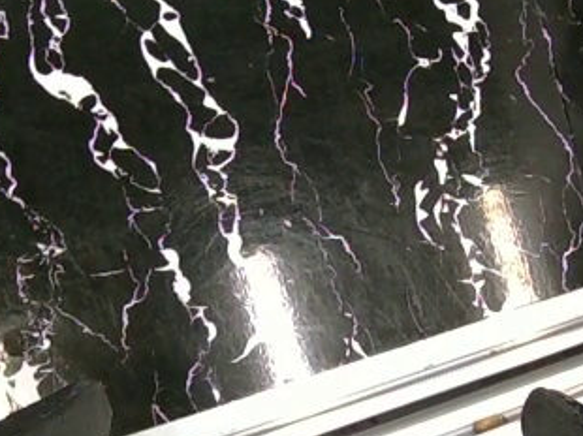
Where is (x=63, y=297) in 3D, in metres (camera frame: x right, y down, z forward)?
(-0.112, 0.040, 0.364)

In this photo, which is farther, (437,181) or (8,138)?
(437,181)

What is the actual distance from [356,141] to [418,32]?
73mm

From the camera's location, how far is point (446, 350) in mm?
401

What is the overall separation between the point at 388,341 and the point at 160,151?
0.156m

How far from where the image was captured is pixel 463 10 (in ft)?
1.411

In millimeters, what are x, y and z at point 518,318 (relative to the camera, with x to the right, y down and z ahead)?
(130, 58, 412)

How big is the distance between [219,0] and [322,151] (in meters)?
0.094

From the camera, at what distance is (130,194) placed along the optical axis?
14.88 inches

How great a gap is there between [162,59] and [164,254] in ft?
0.328

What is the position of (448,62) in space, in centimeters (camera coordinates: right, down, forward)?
(8.9, -8.6, 42.4)

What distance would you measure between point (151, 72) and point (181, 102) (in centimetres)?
2.1

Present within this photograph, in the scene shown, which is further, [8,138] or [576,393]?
[576,393]

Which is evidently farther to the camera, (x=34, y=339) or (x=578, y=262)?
(x=578, y=262)

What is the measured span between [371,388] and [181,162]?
6.14 inches

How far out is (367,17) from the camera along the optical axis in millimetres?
417

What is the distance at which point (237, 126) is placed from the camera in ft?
1.293

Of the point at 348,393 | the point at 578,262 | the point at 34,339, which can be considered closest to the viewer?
the point at 34,339

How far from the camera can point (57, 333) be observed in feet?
1.185

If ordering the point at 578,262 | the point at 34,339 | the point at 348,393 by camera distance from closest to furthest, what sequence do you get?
the point at 34,339 → the point at 348,393 → the point at 578,262

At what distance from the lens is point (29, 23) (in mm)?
380

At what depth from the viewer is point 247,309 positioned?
0.382 m

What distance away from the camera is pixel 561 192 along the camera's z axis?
1.405 ft
